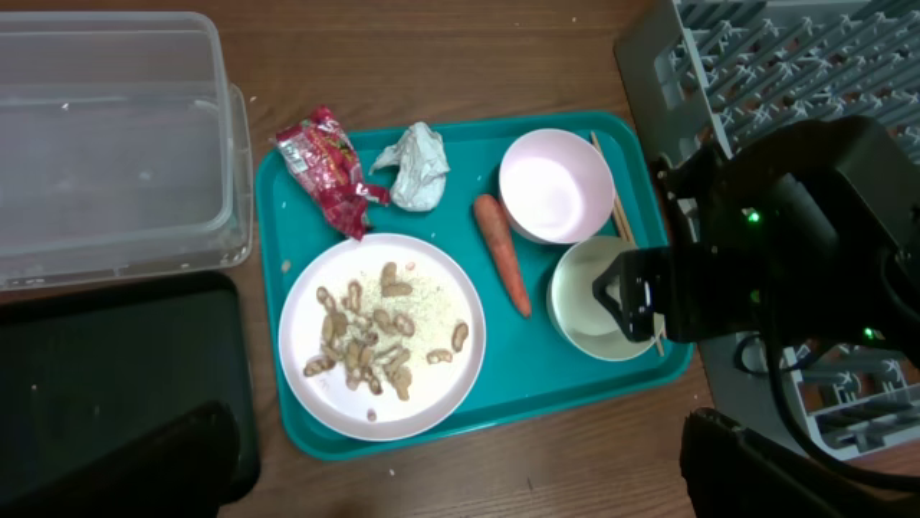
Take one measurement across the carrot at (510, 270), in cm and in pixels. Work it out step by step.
Physical size ≈ 12.9 cm
Edges: (482, 194), (528, 317)
Size in pixels = sqrt((528 - 482)^2 + (317 - 194)^2) = 131 px
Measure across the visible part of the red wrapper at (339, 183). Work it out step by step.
Physical size ≈ 11.4 cm
Edges: (297, 124), (368, 223)
Size in pixels = sqrt((368 - 297)^2 + (223 - 124)^2) = 122 px
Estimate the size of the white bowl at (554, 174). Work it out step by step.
Physical size ≈ 11.7 cm
Edges: (499, 186), (613, 186)
Size in pixels = 613 - 499 = 114 px
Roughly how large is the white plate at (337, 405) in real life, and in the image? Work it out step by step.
Physical size ≈ 18.7 cm
Edges: (279, 337), (485, 337)
Size in pixels = 485 - 279 = 206 px
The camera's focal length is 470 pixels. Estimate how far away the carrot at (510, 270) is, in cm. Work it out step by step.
Distance = focal length * physical size / size in pixels = 470 * 12.9 / 131 = 46.3 cm
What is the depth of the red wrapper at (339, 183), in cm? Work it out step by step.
Distance = focal length * physical size / size in pixels = 470 * 11.4 / 122 = 43.9 cm
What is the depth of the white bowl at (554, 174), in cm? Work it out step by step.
Distance = focal length * physical size / size in pixels = 470 * 11.7 / 114 = 48.2 cm
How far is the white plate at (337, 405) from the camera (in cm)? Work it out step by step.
Distance = focal length * physical size / size in pixels = 470 * 18.7 / 206 = 42.7 cm
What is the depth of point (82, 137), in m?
0.43
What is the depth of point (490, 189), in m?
0.50
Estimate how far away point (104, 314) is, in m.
0.40
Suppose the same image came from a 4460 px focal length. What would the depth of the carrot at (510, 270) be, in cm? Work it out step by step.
Distance = focal length * physical size / size in pixels = 4460 * 12.9 / 131 = 439.2 cm
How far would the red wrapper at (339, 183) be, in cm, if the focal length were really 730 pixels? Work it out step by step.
Distance = focal length * physical size / size in pixels = 730 * 11.4 / 122 = 68.2 cm
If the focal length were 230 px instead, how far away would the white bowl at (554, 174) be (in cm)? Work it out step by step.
Distance = focal length * physical size / size in pixels = 230 * 11.7 / 114 = 23.6 cm
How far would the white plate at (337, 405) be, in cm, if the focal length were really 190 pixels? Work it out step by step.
Distance = focal length * physical size / size in pixels = 190 * 18.7 / 206 = 17.2 cm
